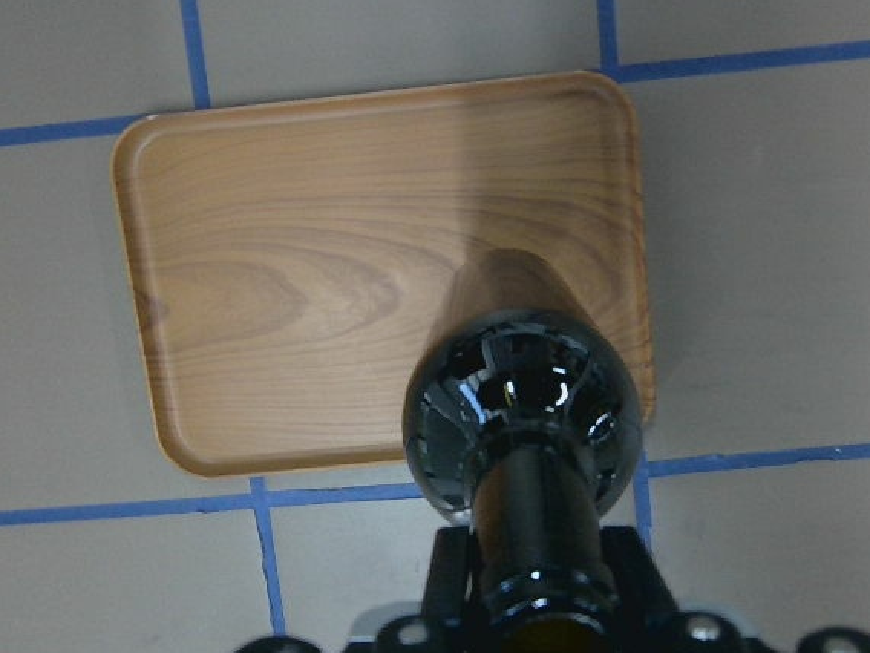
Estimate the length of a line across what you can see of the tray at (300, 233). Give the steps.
Actual span ≈ 31.1 cm
Edges: (136, 302), (641, 249)
Span in the image = √((641 - 136)² + (302 - 249)²) = 508 px
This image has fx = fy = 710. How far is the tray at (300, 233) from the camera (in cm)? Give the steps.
Depth = focal length × actual span / span in the image = 710 × 31.1 / 508 = 43.5 cm
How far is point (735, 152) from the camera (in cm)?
42.0
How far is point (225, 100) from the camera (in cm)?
42.2
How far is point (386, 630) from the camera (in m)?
0.116
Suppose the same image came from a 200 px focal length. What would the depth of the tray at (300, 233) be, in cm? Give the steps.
Depth = focal length × actual span / span in the image = 200 × 31.1 / 508 = 12.2 cm
